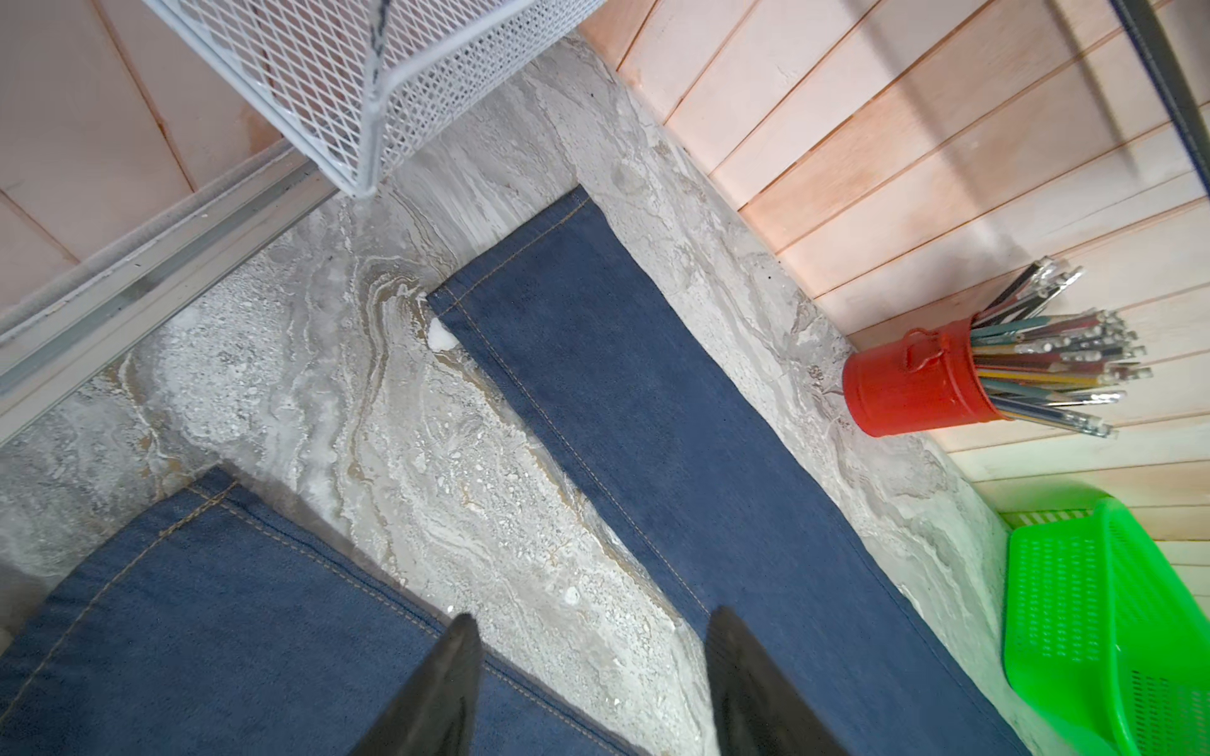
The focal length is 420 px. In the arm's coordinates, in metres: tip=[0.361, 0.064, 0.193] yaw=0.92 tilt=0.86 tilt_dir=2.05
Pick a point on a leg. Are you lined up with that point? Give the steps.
Leg: at (654, 405)
Going straight down, the gripper lands at: (449, 569)
Offset right in the picture ~ 0.148 m
Offset up in the picture ~ 0.109 m
Picture right, in the arm's axes = (cos(yaw), sin(yaw)) = (cos(0.92), sin(0.92)) = (0.606, 0.796)
Picture up, in the arm's axes = (-sin(yaw), cos(yaw)) = (-0.796, 0.606)
Move = offset right * picture right + offset up * picture up = 0.148 * (0.606, 0.796) + 0.109 * (-0.796, 0.606) = (0.003, 0.184) m
Target = tip + move = (0.361, 0.064) + (0.003, 0.184) = (0.364, 0.248) m
Length of the move = sqrt(0.003**2 + 0.184**2) = 0.184 m
Lined up (within 0.02 m)? 0.184 >= 0.02, so no
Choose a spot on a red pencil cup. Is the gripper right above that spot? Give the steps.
Red pencil cup: at (917, 386)
Going straight down, the gripper lands at: (449, 569)
Offset right in the picture ~ 0.399 m
Offset up in the picture ~ 0.138 m
Picture right, in the arm's axes = (cos(yaw), sin(yaw)) = (cos(0.92), sin(0.92)) = (0.606, 0.796)
Picture up, in the arm's axes = (-sin(yaw), cos(yaw)) = (-0.796, 0.606)
Move = offset right * picture right + offset up * picture up = 0.399 * (0.606, 0.796) + 0.138 * (-0.796, 0.606) = (0.132, 0.401) m
Target = tip + move = (0.361, 0.064) + (0.132, 0.401) = (0.493, 0.465) m
Length of the move = sqrt(0.132**2 + 0.401**2) = 0.422 m
Lined up (within 0.02 m)? 0.422 >= 0.02, so no
